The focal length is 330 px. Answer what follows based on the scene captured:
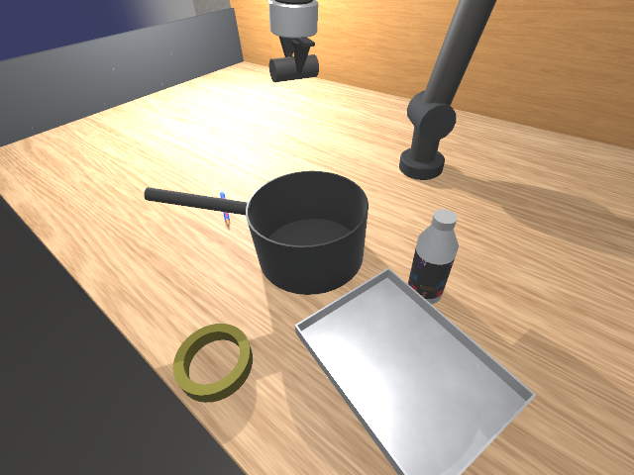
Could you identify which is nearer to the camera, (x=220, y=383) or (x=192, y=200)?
(x=220, y=383)

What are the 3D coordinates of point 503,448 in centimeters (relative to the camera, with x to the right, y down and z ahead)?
(21.4, 24.2, 37.9)

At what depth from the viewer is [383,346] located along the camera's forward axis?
1.554 feet

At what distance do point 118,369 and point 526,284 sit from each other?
1.244 metres

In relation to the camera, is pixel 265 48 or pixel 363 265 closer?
pixel 363 265

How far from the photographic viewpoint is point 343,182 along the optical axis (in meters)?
0.599

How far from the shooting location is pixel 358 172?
81.1cm

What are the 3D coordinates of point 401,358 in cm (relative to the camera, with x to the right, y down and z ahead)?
(11.7, 16.8, 46.0)

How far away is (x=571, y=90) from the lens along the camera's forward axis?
83.9cm

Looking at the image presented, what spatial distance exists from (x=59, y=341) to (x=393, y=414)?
4.397 feet

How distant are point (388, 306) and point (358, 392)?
144 mm

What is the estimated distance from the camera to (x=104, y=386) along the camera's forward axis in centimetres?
109.8

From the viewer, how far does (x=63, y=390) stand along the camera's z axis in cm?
109.5

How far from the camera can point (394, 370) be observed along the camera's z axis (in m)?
0.448

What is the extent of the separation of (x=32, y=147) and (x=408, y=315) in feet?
3.853

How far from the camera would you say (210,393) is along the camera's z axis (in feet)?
1.369
